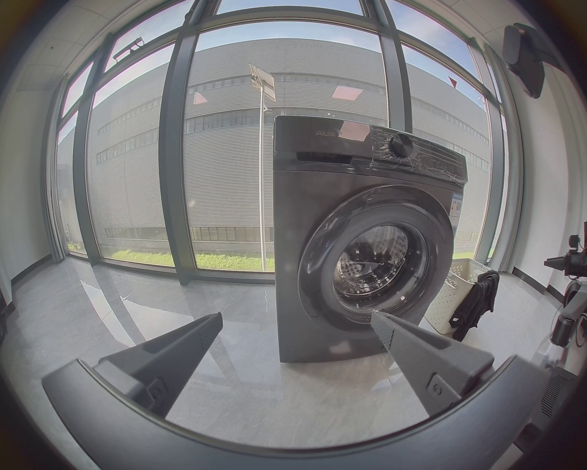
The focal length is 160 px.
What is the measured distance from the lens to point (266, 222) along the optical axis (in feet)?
3.343

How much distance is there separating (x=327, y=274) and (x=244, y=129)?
949mm

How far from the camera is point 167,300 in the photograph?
0.831 metres

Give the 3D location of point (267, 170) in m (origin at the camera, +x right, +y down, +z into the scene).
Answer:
(-0.156, -0.390, 0.917)

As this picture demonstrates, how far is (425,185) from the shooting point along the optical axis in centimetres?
32.5

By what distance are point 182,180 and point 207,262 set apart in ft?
2.059

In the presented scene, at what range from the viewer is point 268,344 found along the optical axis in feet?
2.103

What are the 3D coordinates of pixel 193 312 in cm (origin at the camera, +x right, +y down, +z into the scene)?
(-57.9, 45.0, 78.0)

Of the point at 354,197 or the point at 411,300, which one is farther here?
the point at 411,300

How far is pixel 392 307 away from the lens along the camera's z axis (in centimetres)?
42.9

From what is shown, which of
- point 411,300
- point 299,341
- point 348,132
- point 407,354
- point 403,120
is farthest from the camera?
point 403,120

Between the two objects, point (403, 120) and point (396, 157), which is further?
point (403, 120)

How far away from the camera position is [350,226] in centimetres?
33.5

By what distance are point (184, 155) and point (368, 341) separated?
1.430 m

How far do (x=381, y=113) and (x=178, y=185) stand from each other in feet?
4.608

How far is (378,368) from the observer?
0.490 m

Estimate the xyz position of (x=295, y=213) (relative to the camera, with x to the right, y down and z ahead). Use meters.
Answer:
(0.005, -0.048, 0.349)

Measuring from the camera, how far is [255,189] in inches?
37.56

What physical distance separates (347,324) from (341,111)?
109.4 centimetres

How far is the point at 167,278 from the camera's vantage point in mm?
1059

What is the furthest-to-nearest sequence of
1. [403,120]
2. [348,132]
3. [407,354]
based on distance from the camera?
[403,120], [348,132], [407,354]

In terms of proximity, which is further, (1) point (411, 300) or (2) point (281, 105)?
(2) point (281, 105)

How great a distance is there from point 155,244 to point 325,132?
1.438 m
